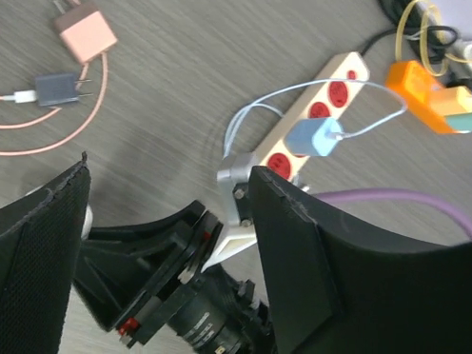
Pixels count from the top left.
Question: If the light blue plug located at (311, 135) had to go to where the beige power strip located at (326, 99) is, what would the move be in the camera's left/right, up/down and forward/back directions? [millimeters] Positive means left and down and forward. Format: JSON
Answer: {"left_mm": -44, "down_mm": -43, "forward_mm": 70}

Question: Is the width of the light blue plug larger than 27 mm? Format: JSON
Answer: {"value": true}

